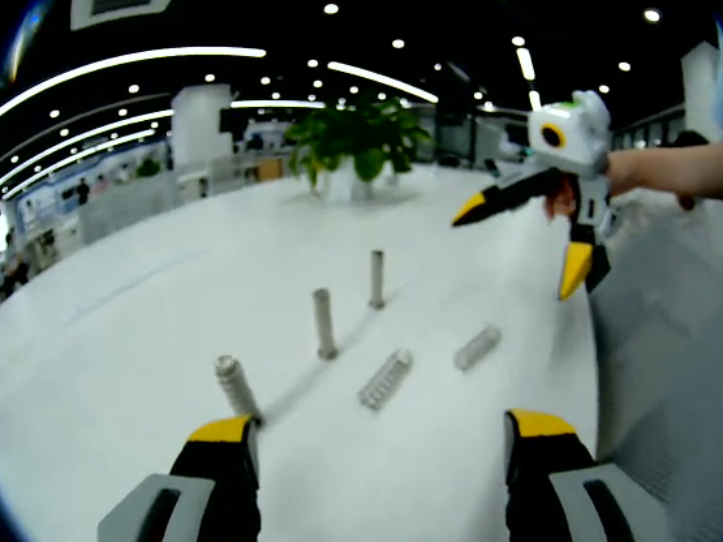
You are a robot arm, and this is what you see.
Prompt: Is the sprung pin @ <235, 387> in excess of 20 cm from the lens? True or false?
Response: false

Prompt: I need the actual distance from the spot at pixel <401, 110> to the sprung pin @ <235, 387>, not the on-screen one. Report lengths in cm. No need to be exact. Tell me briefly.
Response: Close to 68 cm.

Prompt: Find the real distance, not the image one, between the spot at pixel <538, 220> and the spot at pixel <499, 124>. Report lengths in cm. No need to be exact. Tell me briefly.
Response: 499 cm

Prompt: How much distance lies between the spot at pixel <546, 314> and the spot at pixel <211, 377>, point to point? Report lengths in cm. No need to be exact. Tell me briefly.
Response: Just about 33 cm.

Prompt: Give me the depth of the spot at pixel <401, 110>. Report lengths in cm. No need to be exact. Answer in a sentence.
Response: That's 60 cm.

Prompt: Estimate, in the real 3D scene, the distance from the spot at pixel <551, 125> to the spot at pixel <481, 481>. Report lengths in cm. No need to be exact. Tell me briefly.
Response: ~28 cm

